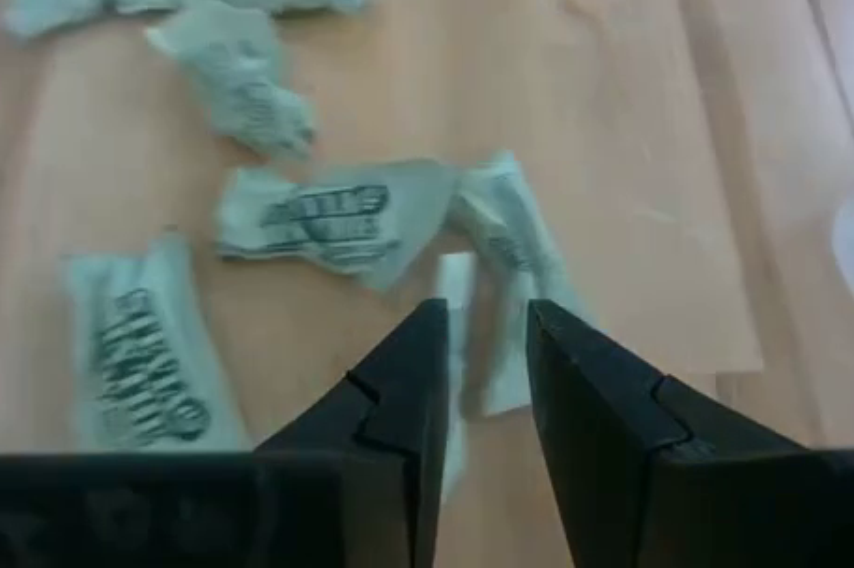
Prompt: How far should the end effector advance along its axis to be level with the packet near <516, 232>? [cm]
Response: Around 3.5 cm.

Prompt: Calculate the tool-frame translation, excluding approach, that aligns the gripper with the packet near <516, 232>. [cm]
Response: 0.6 cm right and 0.6 cm up.

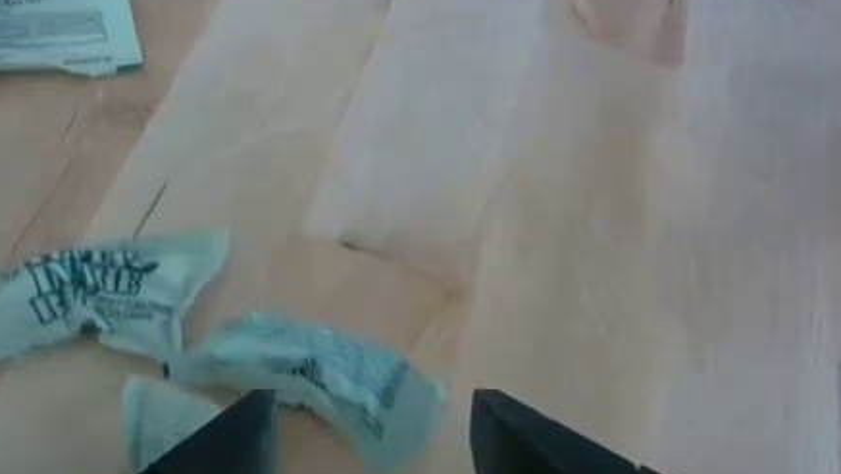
Prompt: How far should the end effector advance along its axis to be level with the crumpled packet near <314, 374>? [cm]
Response: Around 1.3 cm.

Prompt: Calculate the tool-frame translation, excluding approach, that aligns the gripper with the crumpled packet near <314, 374>. [cm]
Response: 1.3 cm left and 0.3 cm up.

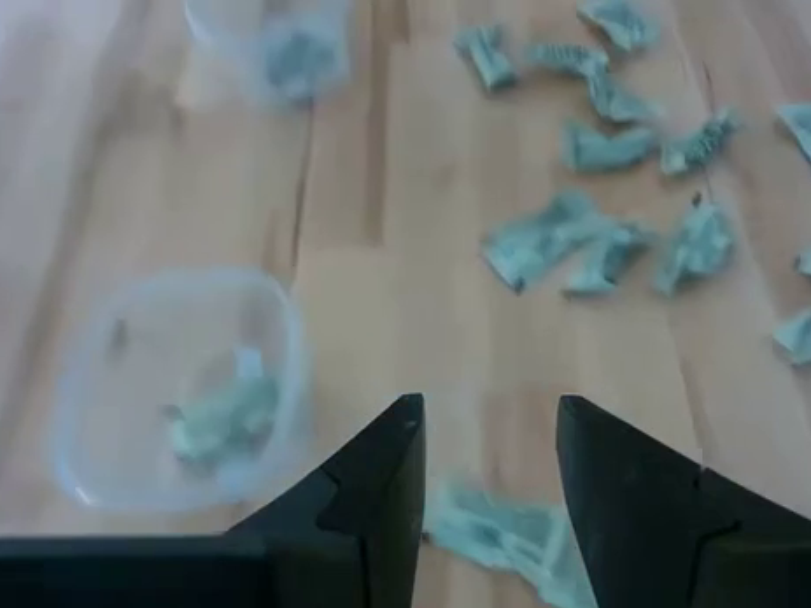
Prompt: How far should the end effector advance along its axis to be level with the packet near <493, 526>? [cm]
Response: Around 7.8 cm.

